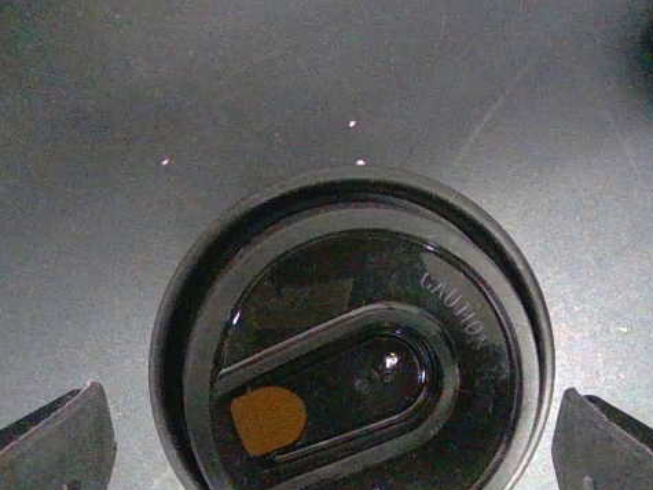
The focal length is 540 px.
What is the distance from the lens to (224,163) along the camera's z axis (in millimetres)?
224

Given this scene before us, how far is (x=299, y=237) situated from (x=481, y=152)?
15.2cm

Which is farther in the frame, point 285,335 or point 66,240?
point 66,240

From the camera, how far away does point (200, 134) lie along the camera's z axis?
0.222m

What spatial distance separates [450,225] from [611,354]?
17.4cm

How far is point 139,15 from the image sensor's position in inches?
8.63

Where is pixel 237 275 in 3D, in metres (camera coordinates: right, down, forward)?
(-0.017, 0.006, 0.102)

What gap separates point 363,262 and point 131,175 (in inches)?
5.82

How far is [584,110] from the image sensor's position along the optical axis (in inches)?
9.22

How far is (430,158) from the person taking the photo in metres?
0.230

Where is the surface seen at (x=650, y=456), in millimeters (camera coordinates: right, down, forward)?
(41, 27, 68)

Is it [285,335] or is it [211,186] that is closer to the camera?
[285,335]

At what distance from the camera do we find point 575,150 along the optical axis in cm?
23.4

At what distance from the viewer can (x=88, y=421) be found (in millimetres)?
87

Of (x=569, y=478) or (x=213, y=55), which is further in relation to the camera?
(x=213, y=55)

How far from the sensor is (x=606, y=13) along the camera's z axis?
0.766ft

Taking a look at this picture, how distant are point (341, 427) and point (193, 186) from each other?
5.56 inches

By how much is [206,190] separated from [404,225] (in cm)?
13.6

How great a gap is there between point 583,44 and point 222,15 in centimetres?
15.7

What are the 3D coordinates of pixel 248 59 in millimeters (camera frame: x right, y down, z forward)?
(-33, -77, 223)

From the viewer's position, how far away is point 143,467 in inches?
8.86
